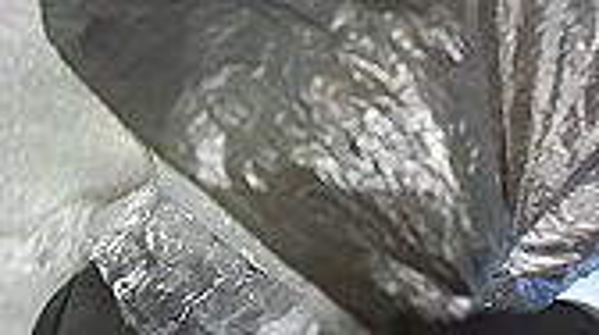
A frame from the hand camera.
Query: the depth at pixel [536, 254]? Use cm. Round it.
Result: 14 centimeters
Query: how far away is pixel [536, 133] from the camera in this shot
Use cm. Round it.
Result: 12 centimeters
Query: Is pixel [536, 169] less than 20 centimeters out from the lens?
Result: yep
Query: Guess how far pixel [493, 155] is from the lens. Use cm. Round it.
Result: 12 centimeters
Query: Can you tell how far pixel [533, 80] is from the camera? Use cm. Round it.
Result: 12 centimeters
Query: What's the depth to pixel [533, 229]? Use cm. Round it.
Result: 13 centimeters
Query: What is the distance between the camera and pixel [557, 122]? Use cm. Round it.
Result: 12 centimeters
